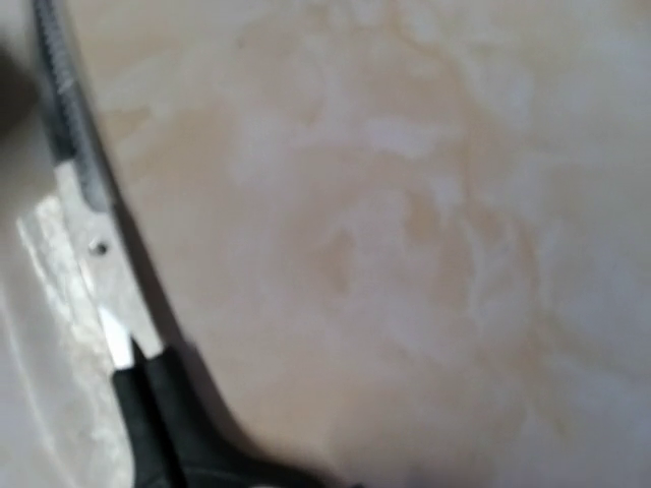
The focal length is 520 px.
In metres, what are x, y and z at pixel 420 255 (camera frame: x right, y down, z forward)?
(0.019, 0.002, 0.098)

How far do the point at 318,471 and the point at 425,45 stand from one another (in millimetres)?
88

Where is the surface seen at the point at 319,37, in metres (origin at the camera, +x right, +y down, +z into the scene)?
(0.000, -0.042, 0.101)

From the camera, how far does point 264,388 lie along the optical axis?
4.06 inches

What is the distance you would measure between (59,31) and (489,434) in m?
0.131

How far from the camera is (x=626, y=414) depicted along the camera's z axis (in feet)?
0.301

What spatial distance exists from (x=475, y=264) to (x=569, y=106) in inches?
1.42

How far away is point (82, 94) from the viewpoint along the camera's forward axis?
11.0 cm

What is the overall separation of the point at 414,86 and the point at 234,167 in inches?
1.54

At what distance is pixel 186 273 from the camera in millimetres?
106

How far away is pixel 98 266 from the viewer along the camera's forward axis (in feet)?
0.357

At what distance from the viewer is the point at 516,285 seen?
95 millimetres

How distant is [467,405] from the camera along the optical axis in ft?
0.318

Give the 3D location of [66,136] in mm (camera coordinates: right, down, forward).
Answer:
(-58, -25, 110)

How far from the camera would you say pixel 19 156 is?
0.113m

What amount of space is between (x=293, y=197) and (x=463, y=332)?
0.042m

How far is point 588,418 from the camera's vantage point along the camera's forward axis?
0.093 m

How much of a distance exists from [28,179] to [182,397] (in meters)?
0.062
